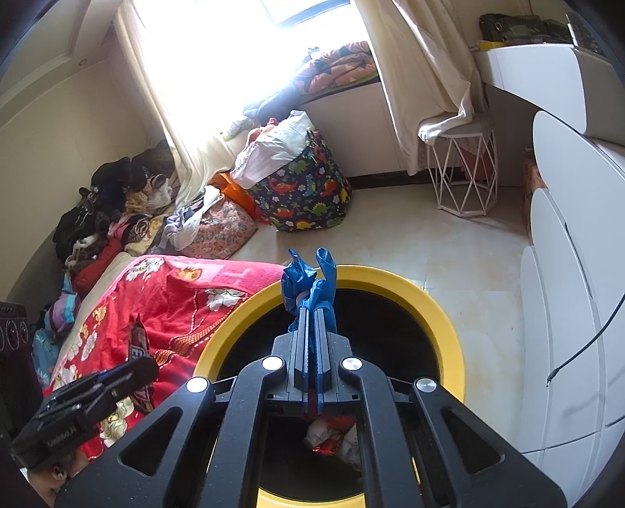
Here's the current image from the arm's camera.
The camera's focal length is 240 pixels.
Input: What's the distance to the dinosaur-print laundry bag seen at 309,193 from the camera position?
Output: About 118.0 cm
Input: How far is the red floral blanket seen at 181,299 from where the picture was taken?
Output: About 40.4 cm
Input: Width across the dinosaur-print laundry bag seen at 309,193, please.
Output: About 50.9 cm
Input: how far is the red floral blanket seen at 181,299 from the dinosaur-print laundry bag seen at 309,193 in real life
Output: About 90.5 cm
